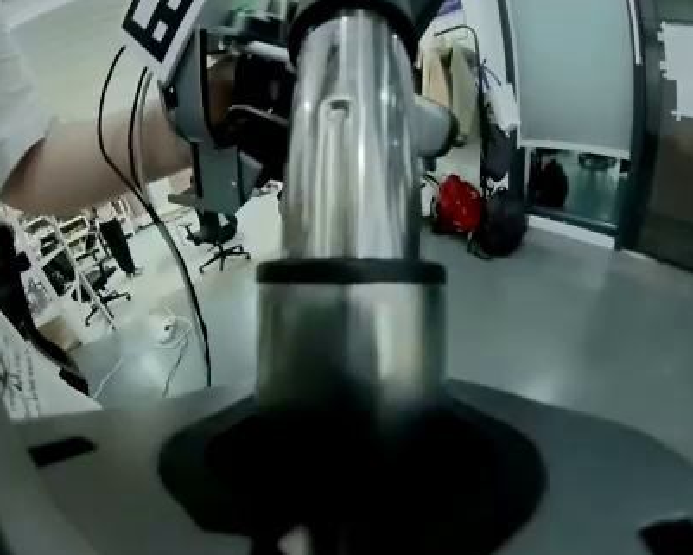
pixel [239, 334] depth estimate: 1.6 meters.
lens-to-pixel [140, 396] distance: 1.1 meters.
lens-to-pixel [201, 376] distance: 1.2 meters.
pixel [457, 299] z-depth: 1.4 meters.
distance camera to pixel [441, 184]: 1.8 meters.
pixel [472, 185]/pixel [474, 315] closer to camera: Pixel [474, 315].
